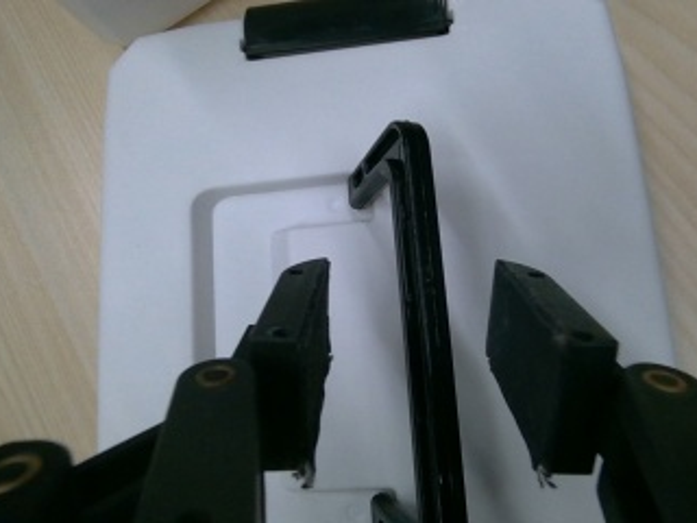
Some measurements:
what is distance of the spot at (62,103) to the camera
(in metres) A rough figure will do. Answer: 0.20 meters
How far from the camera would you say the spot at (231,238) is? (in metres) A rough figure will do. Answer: 0.16 meters
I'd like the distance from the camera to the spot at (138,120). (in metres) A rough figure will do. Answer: 0.16 meters
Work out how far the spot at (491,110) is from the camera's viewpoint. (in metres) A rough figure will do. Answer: 0.15 meters
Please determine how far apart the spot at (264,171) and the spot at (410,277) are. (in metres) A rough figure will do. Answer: 0.08 meters
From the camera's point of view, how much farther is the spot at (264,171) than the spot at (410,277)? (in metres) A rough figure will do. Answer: 0.05 meters
